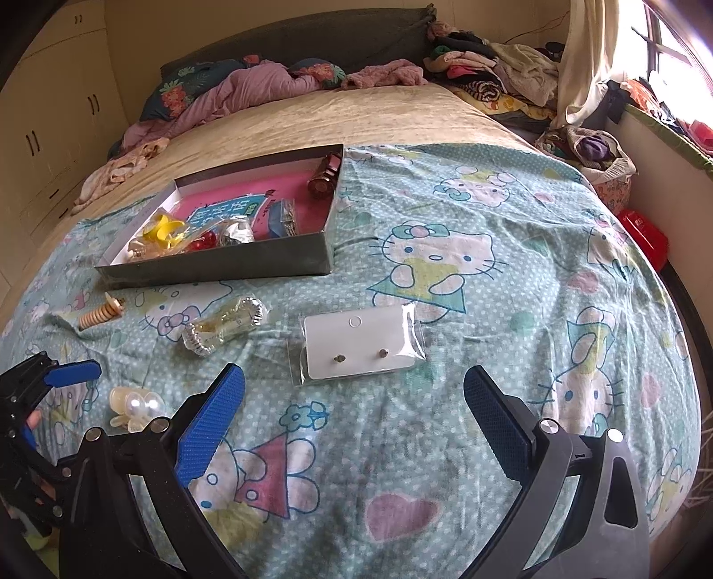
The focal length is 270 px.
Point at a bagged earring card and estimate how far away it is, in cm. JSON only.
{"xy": [359, 348], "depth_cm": 16.1}
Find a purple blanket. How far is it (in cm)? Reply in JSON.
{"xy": [250, 89], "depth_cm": 105.9}
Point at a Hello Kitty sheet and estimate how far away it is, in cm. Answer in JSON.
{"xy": [490, 276], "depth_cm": 19.4}
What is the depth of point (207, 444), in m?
0.07
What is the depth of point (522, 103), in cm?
101.2
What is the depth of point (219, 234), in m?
0.21
